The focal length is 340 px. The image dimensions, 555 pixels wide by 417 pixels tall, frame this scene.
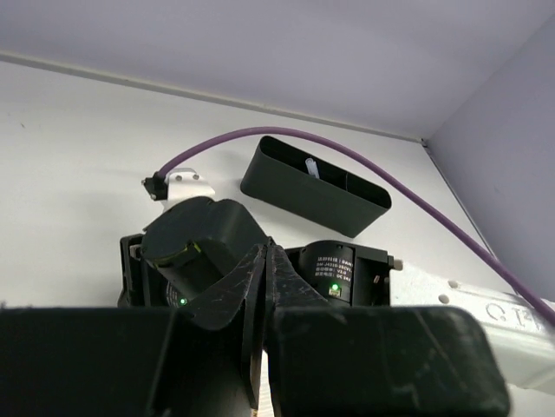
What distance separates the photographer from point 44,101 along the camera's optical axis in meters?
0.509

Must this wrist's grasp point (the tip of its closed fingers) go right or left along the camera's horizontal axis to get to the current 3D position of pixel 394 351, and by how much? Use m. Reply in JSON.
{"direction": "right", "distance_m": 0.016}

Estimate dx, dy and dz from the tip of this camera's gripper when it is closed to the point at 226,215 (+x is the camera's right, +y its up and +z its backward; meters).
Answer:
(-0.027, 0.015, -0.059)

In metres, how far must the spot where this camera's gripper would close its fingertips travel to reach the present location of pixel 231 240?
0.056

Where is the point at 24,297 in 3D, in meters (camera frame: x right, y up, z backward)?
(-0.269, -0.088, -0.354)

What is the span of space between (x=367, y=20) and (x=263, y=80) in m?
0.232

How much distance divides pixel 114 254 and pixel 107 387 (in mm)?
435

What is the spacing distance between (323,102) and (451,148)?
0.421 meters

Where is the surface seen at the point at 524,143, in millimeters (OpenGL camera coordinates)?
(572, 163, -785)

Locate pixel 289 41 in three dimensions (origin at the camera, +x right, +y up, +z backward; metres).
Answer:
(0.018, 0.331, -0.649)

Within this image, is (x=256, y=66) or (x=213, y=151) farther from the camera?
(x=256, y=66)

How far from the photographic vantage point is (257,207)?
56.6 centimetres

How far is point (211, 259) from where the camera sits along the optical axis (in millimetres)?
202

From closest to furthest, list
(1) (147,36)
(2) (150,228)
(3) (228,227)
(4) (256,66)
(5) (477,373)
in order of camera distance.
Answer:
(5) (477,373)
(3) (228,227)
(2) (150,228)
(1) (147,36)
(4) (256,66)

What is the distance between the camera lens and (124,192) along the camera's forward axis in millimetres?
476

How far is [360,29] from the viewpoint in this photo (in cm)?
66.5

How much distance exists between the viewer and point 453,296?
227mm

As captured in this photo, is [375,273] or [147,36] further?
[147,36]

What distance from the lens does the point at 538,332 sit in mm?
216

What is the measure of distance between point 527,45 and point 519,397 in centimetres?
75.6

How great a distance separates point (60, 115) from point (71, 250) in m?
0.233

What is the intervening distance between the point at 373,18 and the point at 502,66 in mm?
416

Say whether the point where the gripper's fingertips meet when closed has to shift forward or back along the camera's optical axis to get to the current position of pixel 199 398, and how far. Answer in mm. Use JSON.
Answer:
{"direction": "back", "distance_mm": 96}

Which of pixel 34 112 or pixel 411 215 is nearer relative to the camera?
pixel 34 112

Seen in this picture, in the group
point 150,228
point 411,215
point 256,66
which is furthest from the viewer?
point 411,215

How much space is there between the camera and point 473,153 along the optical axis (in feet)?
2.938

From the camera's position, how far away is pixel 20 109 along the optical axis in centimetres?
48.3
